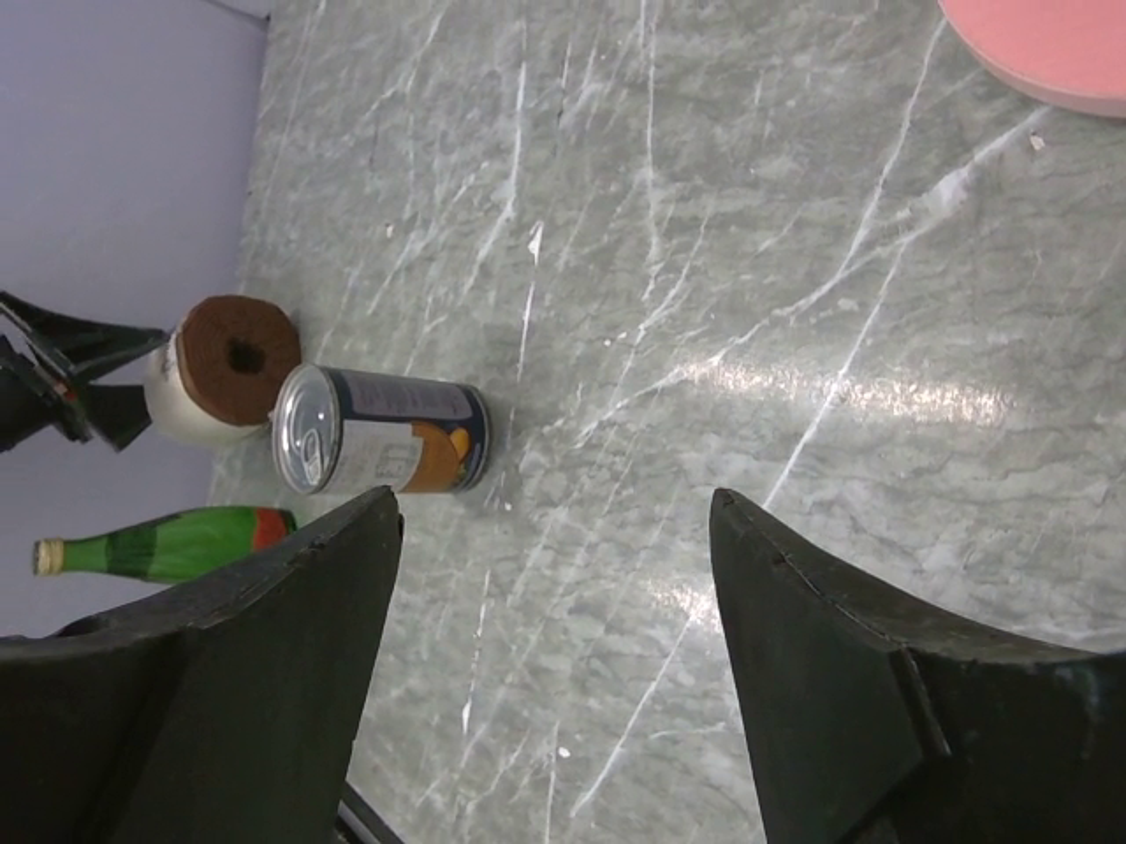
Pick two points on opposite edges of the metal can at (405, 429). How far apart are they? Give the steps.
Physical span ≈ 12.6 cm
Edges: (273, 429), (488, 429)
Span in the image = 488 - 273 = 215 px
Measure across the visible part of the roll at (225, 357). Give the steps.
Physical span ≈ 14.4 cm
Edges: (179, 440), (258, 299)
Span in the image = sqrt((258 - 179)^2 + (440 - 299)^2) = 162 px
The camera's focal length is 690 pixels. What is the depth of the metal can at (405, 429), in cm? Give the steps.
Depth = focal length * physical span / span in the image = 690 * 12.6 / 215 = 40.4 cm
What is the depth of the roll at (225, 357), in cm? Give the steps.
Depth = focal length * physical span / span in the image = 690 * 14.4 / 162 = 61.3 cm
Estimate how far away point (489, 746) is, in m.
0.422
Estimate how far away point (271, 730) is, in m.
0.088
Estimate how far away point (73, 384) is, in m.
0.533
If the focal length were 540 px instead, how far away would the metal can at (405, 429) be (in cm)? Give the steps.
Depth = focal length * physical span / span in the image = 540 * 12.6 / 215 = 31.6 cm
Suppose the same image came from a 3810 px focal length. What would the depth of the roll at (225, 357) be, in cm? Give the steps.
Depth = focal length * physical span / span in the image = 3810 * 14.4 / 162 = 338.7 cm
